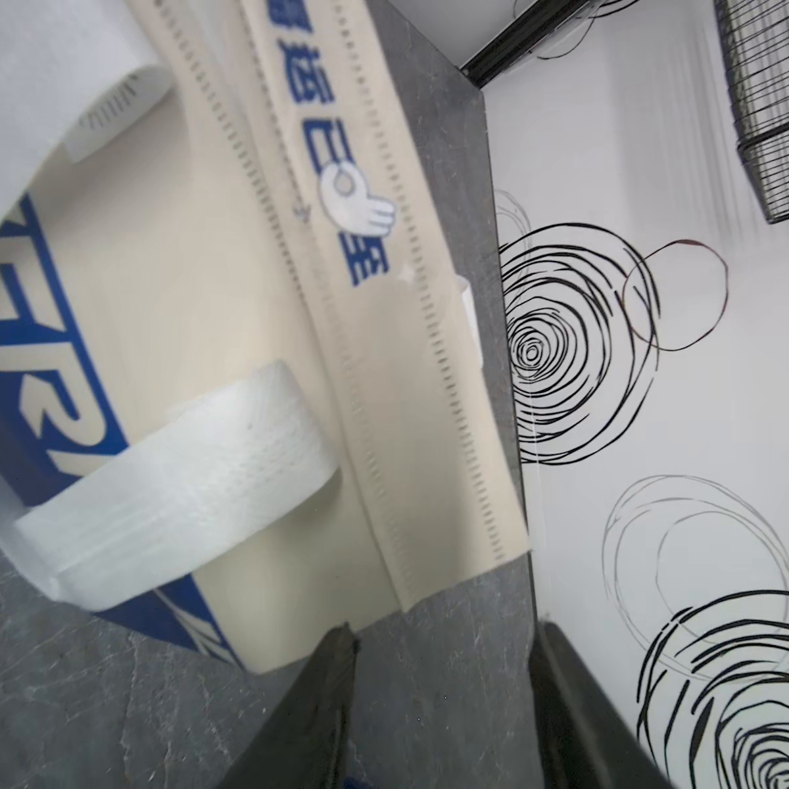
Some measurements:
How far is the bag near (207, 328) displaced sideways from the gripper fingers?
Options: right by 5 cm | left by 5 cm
left by 5 cm
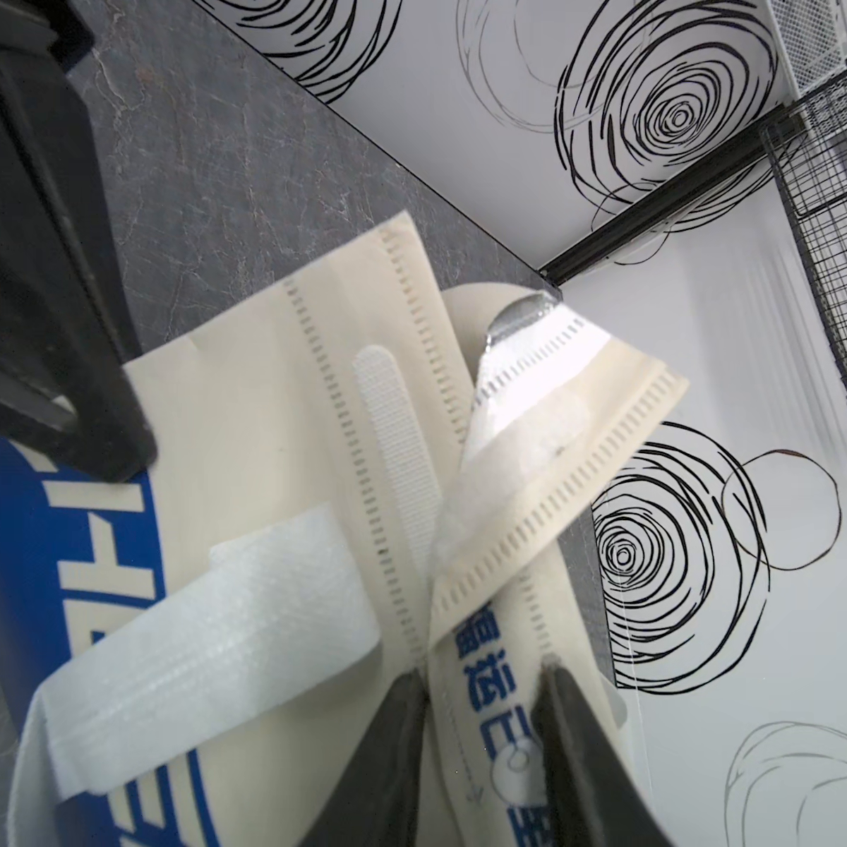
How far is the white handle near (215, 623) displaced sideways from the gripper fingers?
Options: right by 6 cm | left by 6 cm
left by 6 cm
